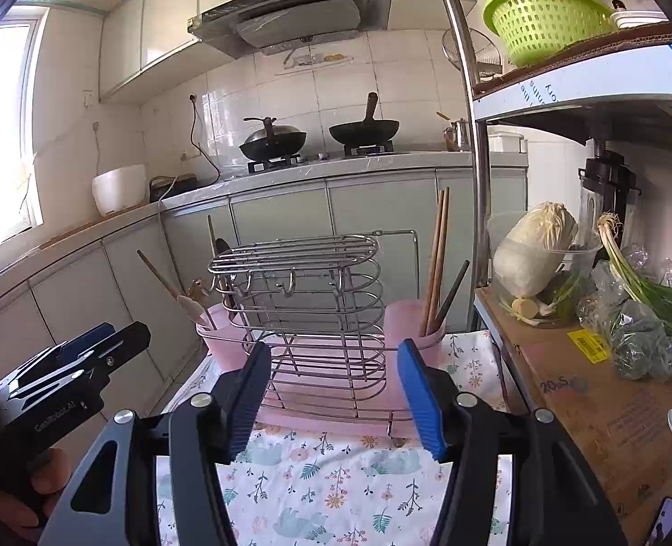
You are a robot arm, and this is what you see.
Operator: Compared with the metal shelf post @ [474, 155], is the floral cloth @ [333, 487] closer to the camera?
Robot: Yep.
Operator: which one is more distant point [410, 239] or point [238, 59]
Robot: Point [238, 59].
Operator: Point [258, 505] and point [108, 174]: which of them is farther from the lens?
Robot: Point [108, 174].
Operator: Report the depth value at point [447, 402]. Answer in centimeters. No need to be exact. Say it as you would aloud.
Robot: Eight centimetres.
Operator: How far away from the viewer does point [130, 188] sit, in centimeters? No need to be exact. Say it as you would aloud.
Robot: One hundred six centimetres.
